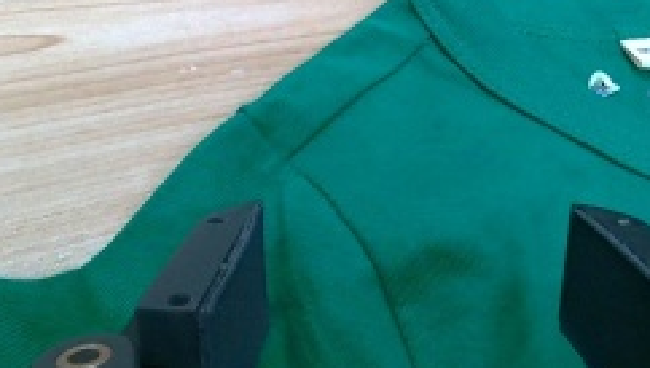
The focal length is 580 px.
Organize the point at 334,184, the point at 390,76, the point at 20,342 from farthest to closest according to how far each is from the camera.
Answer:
the point at 390,76
the point at 334,184
the point at 20,342

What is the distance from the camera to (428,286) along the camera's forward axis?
102 millimetres

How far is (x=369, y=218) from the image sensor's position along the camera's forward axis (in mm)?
109

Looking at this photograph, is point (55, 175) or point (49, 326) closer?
point (49, 326)

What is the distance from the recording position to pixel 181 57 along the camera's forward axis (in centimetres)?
14.0

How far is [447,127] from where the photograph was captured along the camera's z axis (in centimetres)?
13.0

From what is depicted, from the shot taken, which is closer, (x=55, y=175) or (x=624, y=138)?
(x=55, y=175)

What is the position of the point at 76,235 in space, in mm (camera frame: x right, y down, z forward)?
(-47, 10, 112)

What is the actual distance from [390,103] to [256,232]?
5.6cm

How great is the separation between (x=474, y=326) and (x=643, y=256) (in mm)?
34

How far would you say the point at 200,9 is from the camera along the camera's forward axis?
15.0cm

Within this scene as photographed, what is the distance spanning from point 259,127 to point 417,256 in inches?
1.64

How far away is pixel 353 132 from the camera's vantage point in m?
0.12

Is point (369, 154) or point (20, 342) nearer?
point (20, 342)

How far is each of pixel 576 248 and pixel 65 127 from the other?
4.02 inches

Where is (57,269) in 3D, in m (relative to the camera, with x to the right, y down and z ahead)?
(-0.046, 0.015, 0.103)

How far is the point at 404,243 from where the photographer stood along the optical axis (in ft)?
0.35

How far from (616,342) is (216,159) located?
7.6 cm

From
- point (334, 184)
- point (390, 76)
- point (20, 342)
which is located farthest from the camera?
point (390, 76)

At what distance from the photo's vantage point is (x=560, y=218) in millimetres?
117

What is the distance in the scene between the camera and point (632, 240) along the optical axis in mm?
77

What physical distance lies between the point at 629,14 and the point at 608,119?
0.05 meters

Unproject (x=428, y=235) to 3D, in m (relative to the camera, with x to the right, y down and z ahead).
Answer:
(0.020, 0.010, 0.108)
